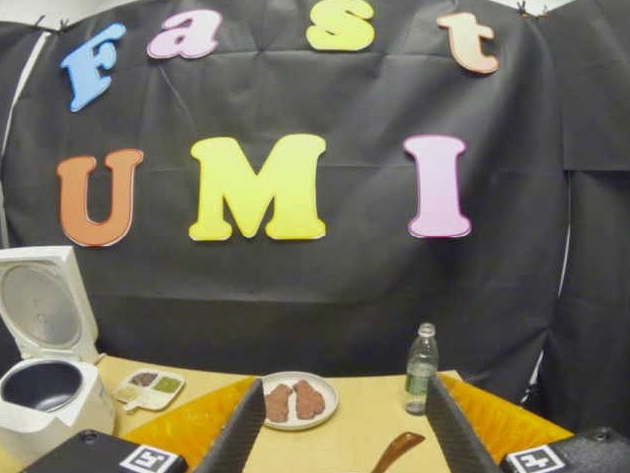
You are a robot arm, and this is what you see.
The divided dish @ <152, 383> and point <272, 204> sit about 622 millimeters from each other.
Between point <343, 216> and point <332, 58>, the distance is 548 millimeters.
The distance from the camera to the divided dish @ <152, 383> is 644 millimeters.
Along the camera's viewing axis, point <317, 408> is 589 millimeters out.
